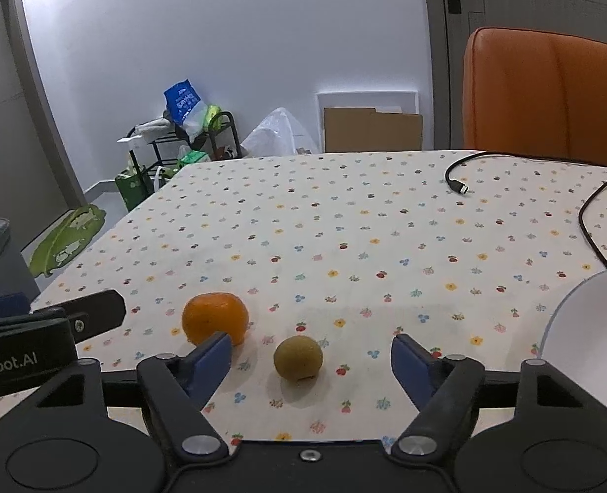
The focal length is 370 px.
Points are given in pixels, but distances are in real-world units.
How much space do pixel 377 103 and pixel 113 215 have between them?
1.774 m

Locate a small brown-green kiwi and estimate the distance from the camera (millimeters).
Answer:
[299,358], 199 millimeters

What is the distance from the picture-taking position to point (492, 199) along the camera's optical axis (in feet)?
1.068

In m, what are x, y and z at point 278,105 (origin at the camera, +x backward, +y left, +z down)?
(-1.717, 0.125, -0.692)

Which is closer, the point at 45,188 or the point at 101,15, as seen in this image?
the point at 101,15

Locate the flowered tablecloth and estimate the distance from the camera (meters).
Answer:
(349, 231), 0.322 meters

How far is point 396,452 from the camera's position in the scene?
5.4 centimetres

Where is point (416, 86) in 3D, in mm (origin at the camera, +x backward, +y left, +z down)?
(-1452, -488, -699)

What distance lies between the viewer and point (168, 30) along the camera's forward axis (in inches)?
63.81

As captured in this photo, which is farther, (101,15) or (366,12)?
(101,15)

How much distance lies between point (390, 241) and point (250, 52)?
162.1cm

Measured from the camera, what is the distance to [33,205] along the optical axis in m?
2.134

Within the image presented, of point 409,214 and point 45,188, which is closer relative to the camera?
point 409,214

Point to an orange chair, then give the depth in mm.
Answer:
[567, 98], 467 mm

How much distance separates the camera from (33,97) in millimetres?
1902

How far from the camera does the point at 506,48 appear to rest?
1.428 feet

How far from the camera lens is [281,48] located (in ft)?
5.044

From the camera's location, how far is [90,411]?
60 mm

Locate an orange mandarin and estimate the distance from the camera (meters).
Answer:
(215, 317), 0.218 meters

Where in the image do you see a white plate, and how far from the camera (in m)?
(606,320), 0.161 m

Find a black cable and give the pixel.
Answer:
(582,215)

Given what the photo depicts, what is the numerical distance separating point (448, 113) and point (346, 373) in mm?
1538

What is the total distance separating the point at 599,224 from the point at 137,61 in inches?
87.74
